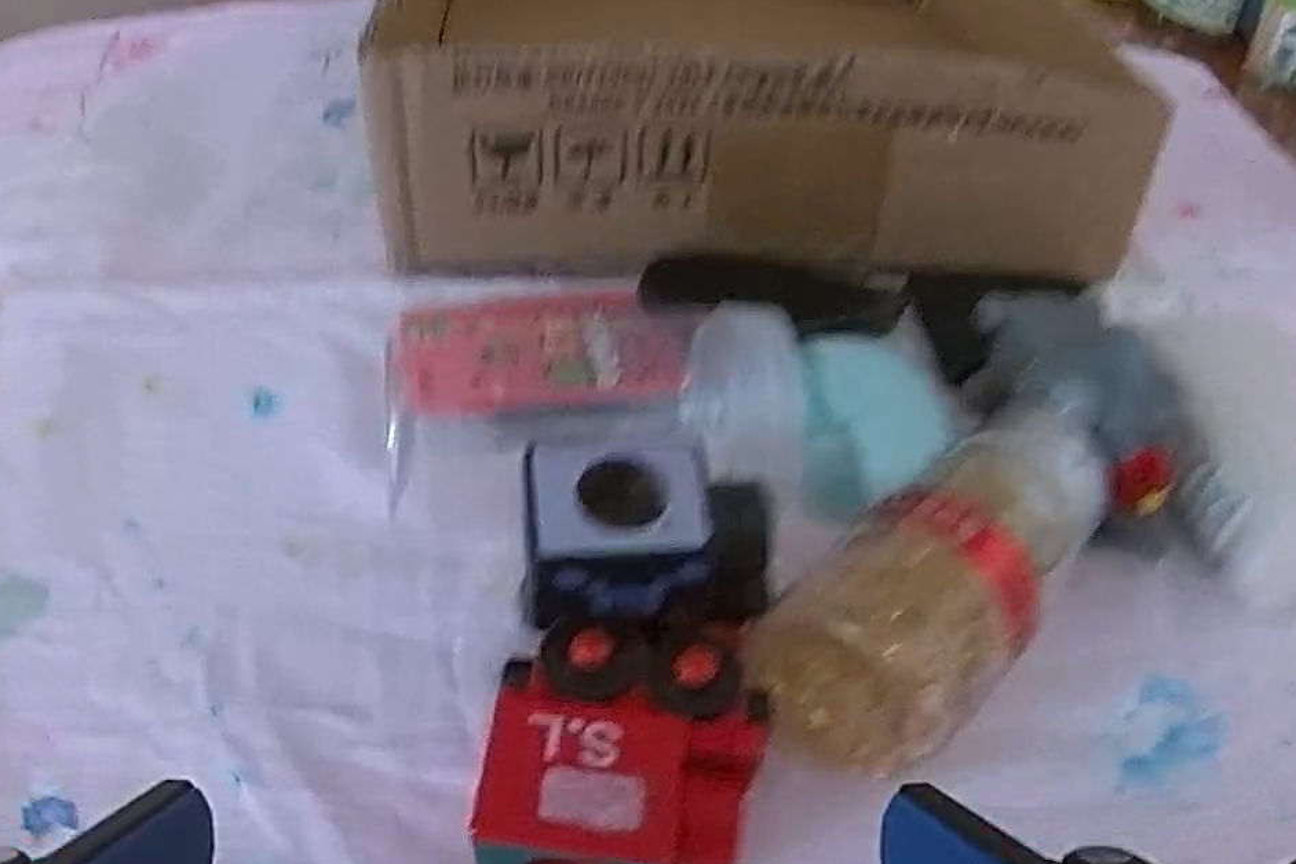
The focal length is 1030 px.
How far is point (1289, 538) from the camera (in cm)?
21.3
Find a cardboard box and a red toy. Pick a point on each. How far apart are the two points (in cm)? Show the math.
Cardboard box: pixel (602, 73), depth ≈ 25.6 cm
Red toy: pixel (625, 751), depth ≈ 18.0 cm
Gap across the image ≈ 16.4 cm
Depth gap = 25.6 − 18.0 = 7.6 cm
Total distance = √(gap across the image² + depth gap²) = √(16.4² + 7.6²) = 18.1 cm
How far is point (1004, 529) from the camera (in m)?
0.192
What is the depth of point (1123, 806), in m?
0.198
